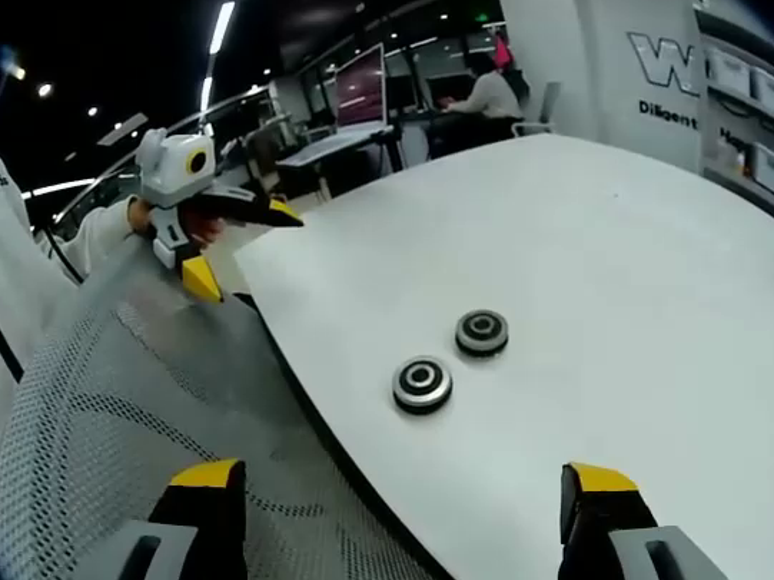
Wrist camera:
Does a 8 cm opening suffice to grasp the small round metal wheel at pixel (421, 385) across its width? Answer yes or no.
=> yes
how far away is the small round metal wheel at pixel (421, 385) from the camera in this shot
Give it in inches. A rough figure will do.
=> Estimated at 8 in.
